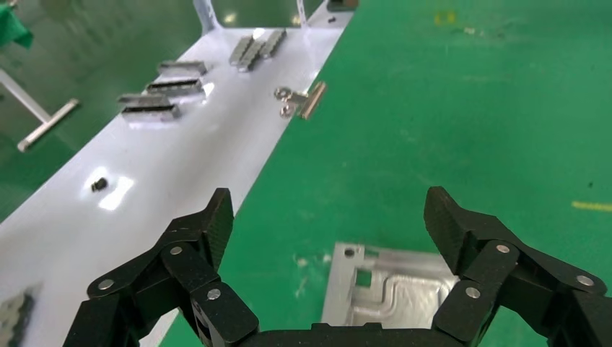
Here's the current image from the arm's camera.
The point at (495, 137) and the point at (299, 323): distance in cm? 26.8 centimeters.
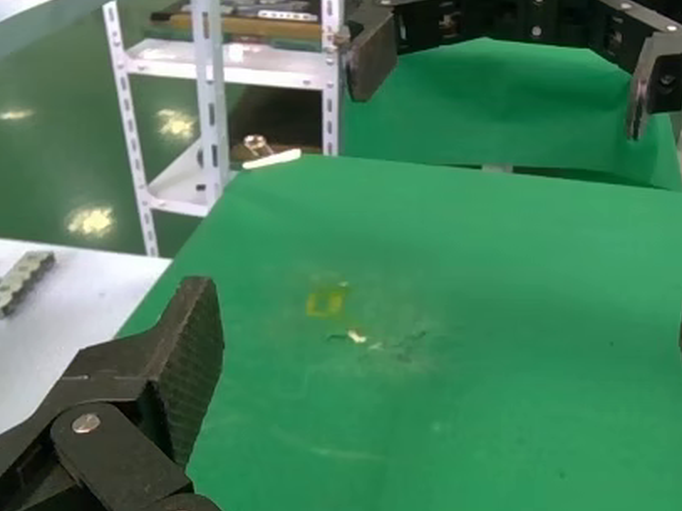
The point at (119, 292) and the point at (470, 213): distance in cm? 39.2 centimeters.
